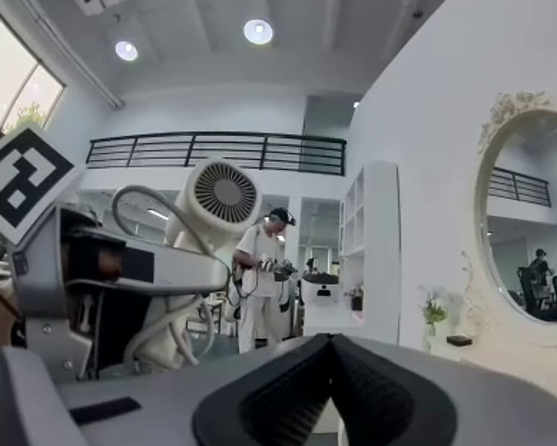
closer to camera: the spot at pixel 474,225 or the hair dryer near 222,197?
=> the hair dryer near 222,197
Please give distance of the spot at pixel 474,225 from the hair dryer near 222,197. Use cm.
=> 78.2 cm
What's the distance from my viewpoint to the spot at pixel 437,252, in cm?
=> 79.2 cm
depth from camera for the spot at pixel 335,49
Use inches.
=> 147.0 in
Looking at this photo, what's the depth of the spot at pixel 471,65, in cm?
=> 51.9 cm
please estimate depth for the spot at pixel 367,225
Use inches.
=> 52.8 in
